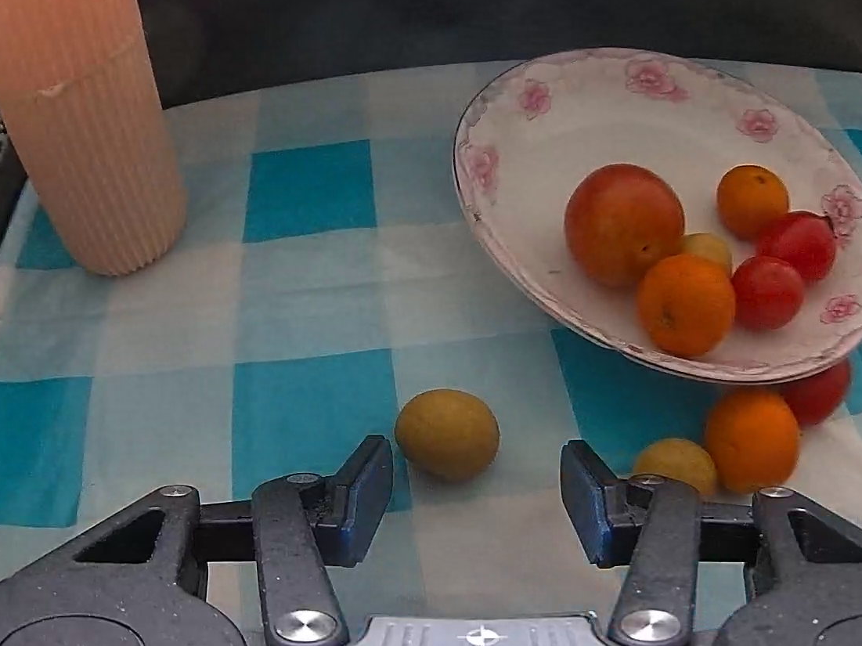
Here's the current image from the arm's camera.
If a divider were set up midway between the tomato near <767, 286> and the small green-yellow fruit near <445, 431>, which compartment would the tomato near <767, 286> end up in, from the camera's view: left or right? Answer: Right
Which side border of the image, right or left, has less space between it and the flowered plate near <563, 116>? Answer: Right
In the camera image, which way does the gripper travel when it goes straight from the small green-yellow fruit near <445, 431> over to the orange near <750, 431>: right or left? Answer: Right
